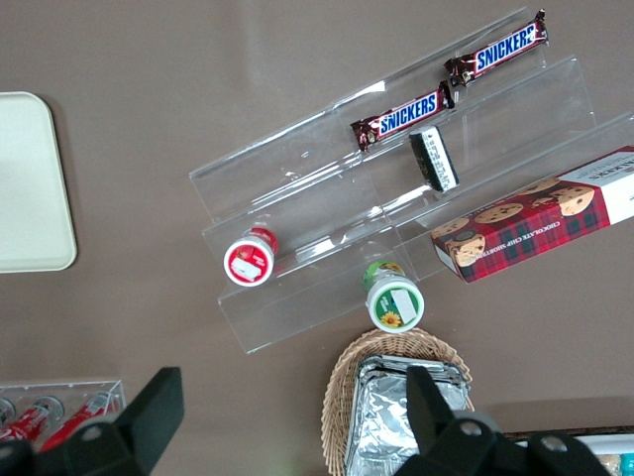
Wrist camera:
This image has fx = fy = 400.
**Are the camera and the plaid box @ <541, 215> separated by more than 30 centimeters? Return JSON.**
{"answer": true}

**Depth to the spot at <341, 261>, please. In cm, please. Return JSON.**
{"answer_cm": 47.4}

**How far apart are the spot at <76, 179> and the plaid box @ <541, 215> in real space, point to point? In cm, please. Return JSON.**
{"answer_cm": 58.7}

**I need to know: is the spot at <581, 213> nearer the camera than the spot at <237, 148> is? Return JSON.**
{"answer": true}

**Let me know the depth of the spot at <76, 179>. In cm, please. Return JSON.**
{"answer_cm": 56.2}

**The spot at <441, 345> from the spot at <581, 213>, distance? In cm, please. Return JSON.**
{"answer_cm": 29.3}

